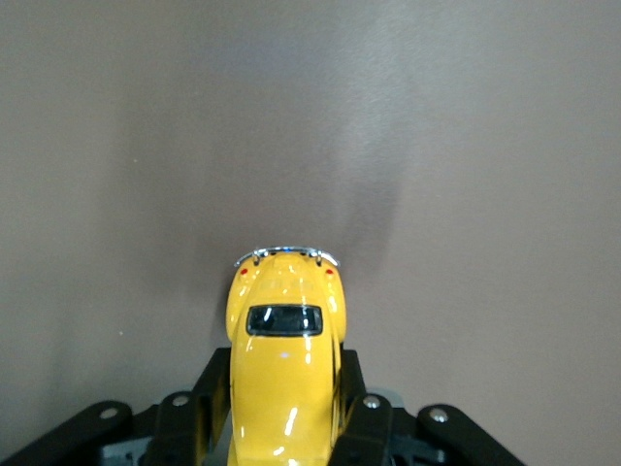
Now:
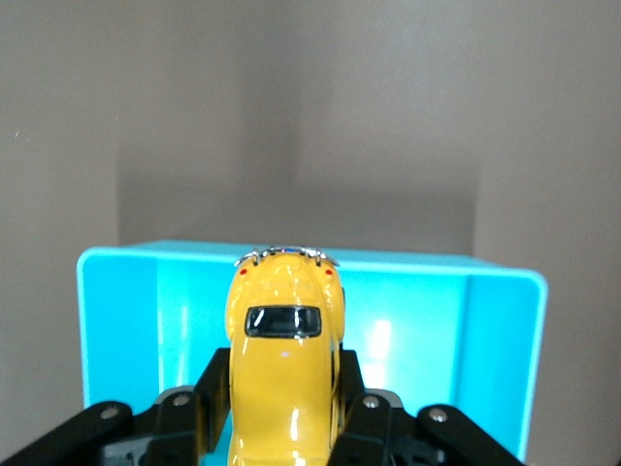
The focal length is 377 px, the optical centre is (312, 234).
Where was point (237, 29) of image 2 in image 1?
[52, 149]
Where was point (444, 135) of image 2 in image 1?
[407, 389]
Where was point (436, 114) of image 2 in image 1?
[397, 351]
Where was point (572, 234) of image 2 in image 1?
out of view
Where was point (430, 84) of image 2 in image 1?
[393, 302]
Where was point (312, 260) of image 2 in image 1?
moved
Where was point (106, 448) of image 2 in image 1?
on the gripper
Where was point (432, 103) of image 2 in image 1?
[393, 333]
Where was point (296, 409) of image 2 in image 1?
moved
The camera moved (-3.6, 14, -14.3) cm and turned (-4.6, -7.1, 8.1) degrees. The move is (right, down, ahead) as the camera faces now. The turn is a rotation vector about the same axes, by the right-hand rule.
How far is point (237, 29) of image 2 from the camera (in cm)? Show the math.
Same point in image 1: (52, 149)
Lens distortion: small
With the camera's turn undone = (52, 149) rotated by (4.6, 7.1, -8.1) degrees = (102, 157)
Parallax in x = 102 − 237 = -135 px
Pixels from centre = 102 − 312 = -210 px
Depth = (focal length × move right − pixels from centre × move ahead) / parallax = (377 × (-3.6) − (-210) × (-14.3)) / (-135) = (-1357.2 − 3003) / (-135) = -4360.2 / (-135) = 32.3 cm
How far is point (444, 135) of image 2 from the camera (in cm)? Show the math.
Same point in image 1: (407, 389)
Lens distortion: small
With the camera's turn undone = (407, 389) rotated by (4.6, 7.1, -8.1) degrees = (474, 342)
Parallax in y = 342 − 135 = 207 px
Pixels from centre = 342 − 234 = 108 px
Depth = (focal length × move down − pixels from centre × move ahead) / parallax = (377 × 14 − 108 × (-14.3)) / 207 = (5278 − (-1544.4)) / 207 = 6822.4 / 207 = 33.0 cm
